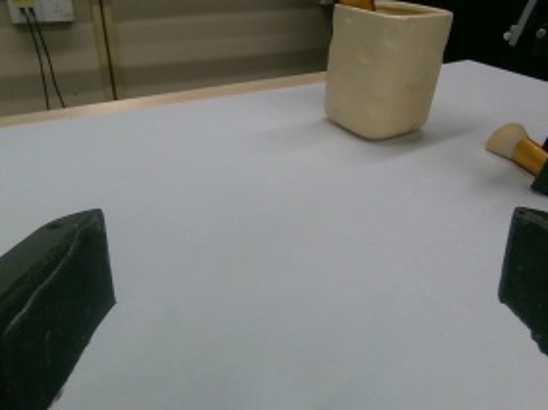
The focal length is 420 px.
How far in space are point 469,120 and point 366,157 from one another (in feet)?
0.525

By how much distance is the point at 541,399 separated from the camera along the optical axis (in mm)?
176

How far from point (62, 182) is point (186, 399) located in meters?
0.201

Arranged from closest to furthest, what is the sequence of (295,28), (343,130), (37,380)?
(37,380) < (343,130) < (295,28)

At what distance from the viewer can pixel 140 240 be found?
9.80 inches

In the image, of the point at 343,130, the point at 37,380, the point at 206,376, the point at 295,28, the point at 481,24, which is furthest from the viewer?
the point at 295,28

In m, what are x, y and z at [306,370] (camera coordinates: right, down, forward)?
(0.014, 0.071, 0.182)

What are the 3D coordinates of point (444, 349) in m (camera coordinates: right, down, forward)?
(0.078, 0.066, 0.195)

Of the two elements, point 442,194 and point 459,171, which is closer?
point 442,194

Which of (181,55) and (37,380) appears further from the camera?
(181,55)

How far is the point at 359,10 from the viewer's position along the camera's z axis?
0.341m

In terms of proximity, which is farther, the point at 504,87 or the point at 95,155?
the point at 504,87

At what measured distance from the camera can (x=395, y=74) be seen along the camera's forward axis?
13.66 inches

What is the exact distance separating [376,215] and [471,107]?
0.277m

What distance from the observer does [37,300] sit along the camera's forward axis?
6.7cm

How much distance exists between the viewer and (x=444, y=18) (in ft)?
1.134

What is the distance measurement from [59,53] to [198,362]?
1.413m

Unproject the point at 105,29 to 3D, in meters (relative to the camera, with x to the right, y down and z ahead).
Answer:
(-0.555, -0.577, 1.354)

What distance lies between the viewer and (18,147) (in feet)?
1.128

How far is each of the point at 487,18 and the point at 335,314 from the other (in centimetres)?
111.0

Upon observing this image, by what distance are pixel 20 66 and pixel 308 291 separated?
1394 millimetres

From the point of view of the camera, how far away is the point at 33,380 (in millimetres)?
66

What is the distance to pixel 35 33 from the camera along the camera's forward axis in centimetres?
124.2
